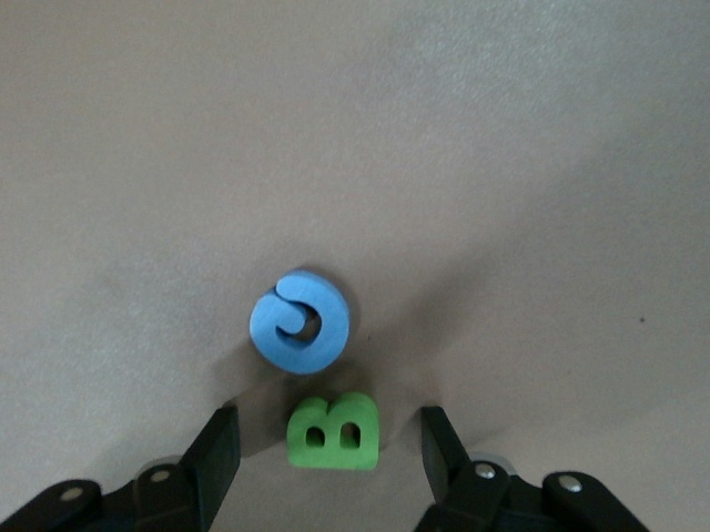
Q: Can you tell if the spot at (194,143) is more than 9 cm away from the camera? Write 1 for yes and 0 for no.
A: 1
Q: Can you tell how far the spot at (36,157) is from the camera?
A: 14.0 cm
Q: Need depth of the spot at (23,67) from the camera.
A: 13.6 cm
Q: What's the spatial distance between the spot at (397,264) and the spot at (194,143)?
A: 7.6 cm
